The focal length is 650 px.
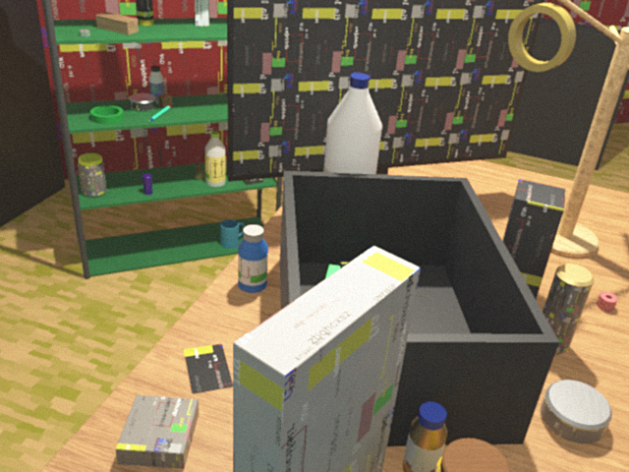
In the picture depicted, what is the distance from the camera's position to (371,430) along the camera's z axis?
66.7 cm

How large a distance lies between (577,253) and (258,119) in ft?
2.07

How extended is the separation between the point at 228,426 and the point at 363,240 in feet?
1.35

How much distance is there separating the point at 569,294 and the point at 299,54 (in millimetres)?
579

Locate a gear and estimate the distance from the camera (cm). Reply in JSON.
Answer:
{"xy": [606, 301], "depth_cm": 103.8}

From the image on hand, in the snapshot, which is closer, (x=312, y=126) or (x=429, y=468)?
(x=429, y=468)

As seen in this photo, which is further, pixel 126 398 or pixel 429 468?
pixel 126 398

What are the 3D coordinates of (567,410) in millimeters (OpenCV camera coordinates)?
(322, 222, 808)

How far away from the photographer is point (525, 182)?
951 millimetres

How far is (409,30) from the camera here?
1.13 metres

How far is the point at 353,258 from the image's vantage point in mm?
1105

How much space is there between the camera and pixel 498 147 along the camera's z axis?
132.8 cm

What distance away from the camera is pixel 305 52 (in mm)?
1089

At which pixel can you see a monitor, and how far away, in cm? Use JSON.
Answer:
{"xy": [410, 61], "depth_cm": 115.9}

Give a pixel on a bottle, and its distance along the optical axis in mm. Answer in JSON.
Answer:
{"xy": [253, 261], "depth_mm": 997}

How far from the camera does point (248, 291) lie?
3.374ft

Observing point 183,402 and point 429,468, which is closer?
point 429,468

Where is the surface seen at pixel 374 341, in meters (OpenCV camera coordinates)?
(0.055, 0.095, 0.581)

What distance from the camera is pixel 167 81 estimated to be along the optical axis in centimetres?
280.4

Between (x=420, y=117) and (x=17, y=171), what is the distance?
185.7 cm
